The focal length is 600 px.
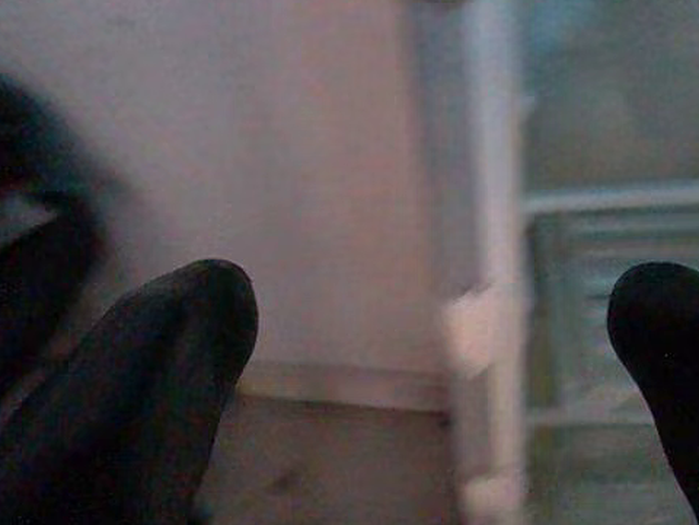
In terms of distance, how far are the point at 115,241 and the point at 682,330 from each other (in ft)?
2.837

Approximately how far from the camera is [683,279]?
0.085m

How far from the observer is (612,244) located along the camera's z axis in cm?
41.8

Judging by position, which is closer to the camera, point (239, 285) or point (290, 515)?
point (239, 285)

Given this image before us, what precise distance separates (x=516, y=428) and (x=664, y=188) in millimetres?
123

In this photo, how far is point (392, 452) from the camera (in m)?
0.858

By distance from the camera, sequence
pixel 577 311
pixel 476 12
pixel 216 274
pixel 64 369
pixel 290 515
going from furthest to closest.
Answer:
pixel 290 515, pixel 577 311, pixel 476 12, pixel 216 274, pixel 64 369

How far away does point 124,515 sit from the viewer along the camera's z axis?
6.4 cm

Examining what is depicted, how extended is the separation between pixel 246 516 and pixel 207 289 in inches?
32.87

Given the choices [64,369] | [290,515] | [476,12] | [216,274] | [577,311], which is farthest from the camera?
[290,515]

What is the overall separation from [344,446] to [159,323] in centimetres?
84.6

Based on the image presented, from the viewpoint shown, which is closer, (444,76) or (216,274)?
(216,274)

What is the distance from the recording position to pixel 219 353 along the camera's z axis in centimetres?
8.7

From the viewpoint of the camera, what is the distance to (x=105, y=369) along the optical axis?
0.220ft

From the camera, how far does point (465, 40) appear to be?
125 millimetres

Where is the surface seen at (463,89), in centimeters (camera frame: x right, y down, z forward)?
(2.6, -4.0, 13.3)

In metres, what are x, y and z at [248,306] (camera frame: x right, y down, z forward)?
(-0.017, 0.007, 0.100)

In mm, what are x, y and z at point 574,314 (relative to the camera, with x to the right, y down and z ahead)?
(149, 34, 379)

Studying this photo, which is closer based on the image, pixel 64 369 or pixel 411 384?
pixel 64 369

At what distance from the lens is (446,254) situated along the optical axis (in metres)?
0.167

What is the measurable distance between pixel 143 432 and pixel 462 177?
10.6cm

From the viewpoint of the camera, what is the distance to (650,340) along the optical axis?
0.086 metres

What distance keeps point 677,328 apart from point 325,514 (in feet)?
2.678
